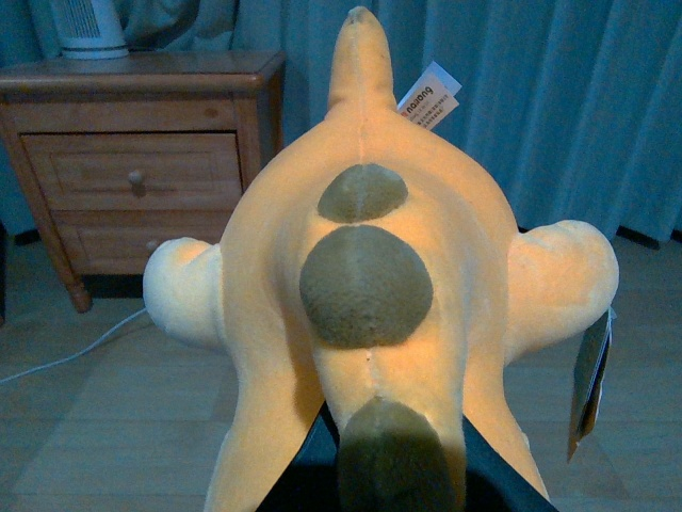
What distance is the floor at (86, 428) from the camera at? about 28.6 inches
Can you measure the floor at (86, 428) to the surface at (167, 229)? about 15.3 inches
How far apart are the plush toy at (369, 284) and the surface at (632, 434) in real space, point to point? about 33.9 inches
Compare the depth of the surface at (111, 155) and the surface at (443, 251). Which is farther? the surface at (111, 155)
